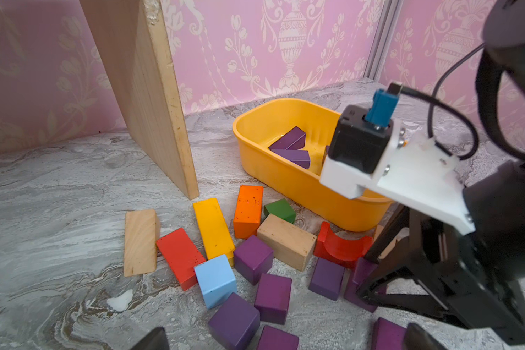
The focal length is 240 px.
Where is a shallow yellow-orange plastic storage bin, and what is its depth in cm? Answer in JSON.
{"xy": [264, 123], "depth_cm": 39.8}
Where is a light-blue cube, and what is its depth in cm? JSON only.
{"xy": [217, 281], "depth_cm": 21.3}
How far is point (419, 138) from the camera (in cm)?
14.0
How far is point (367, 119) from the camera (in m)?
0.141
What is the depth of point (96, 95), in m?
0.408
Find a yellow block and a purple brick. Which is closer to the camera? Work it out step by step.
Yellow block: pixel (214, 231), depth ~ 26.9 cm
Purple brick: pixel (236, 320), depth ~ 19.3 cm
Depths: 19.3 < 26.9
Closer to the camera: purple brick
